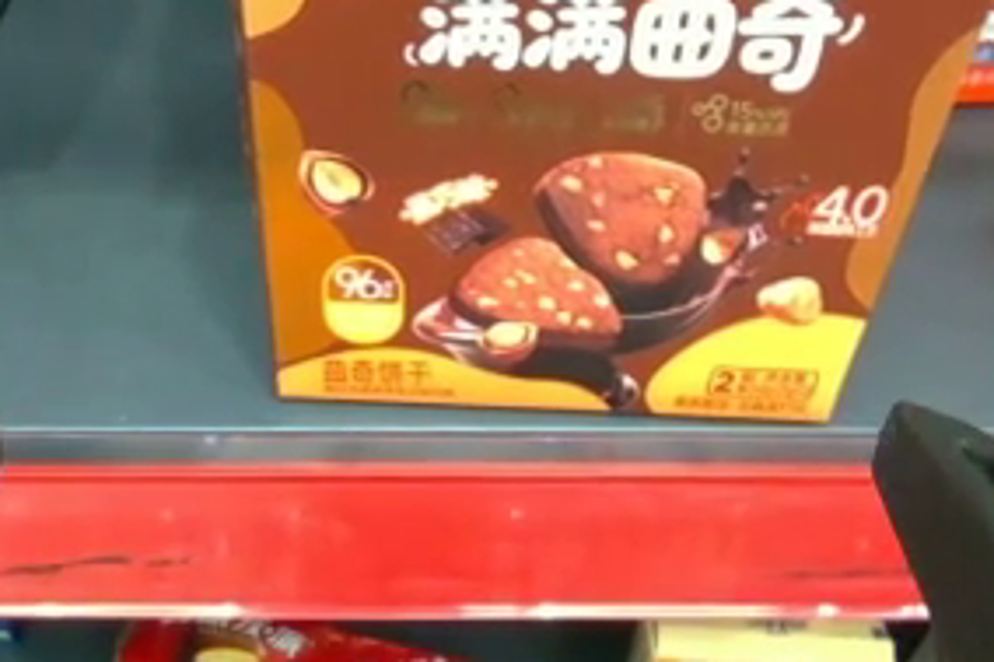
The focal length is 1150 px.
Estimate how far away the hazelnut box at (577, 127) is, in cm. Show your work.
Real size: about 12.9 cm
Opposite edges: (253, 127), (943, 127)
Size in pixels = 943 - 253 = 690 px
Depth = focal length * real size / size in pixels = 1150 * 12.9 / 690 = 21.5 cm
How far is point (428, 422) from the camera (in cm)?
27.7
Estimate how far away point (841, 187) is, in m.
0.225
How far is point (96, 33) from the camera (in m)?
0.427
